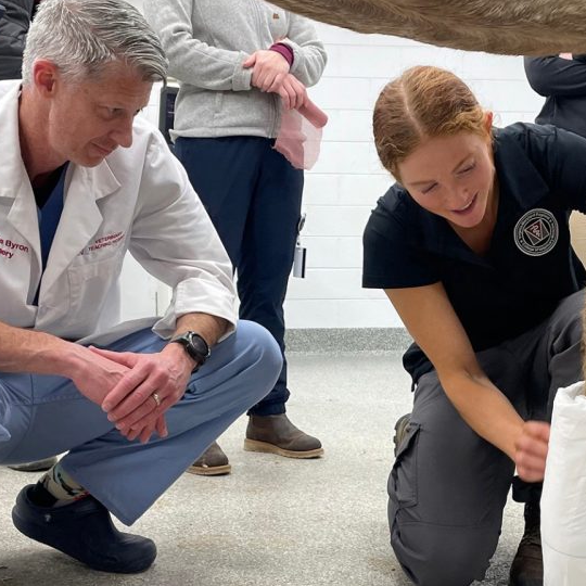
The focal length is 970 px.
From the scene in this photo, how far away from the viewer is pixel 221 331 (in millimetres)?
1684

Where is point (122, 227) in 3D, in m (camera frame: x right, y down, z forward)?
(-0.29, -0.11, 1.66)

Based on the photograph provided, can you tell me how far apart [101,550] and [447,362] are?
0.66 meters

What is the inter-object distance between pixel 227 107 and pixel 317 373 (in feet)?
5.88

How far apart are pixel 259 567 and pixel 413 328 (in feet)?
1.62

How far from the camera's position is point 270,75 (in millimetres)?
2287

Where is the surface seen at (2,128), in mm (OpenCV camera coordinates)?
(-447, -253, 1513)

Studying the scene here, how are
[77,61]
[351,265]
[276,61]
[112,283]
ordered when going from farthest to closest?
[351,265] > [276,61] > [112,283] > [77,61]

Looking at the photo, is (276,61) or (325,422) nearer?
(276,61)

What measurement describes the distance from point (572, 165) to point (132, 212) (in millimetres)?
739

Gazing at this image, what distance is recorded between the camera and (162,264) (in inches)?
70.3

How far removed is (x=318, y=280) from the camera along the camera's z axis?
464 cm

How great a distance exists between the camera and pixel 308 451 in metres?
2.49

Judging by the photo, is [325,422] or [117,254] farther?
[325,422]

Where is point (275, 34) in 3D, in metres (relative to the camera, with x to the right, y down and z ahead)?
(-0.05, -0.65, 2.49)

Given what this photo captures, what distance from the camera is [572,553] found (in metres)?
1.22

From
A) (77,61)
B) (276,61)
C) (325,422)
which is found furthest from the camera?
(325,422)

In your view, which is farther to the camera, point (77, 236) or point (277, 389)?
point (277, 389)

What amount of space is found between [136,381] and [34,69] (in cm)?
50

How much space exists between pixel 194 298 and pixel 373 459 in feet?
3.29

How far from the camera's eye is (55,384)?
156 cm

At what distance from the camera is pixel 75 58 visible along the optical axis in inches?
57.2

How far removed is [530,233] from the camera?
1.60 meters
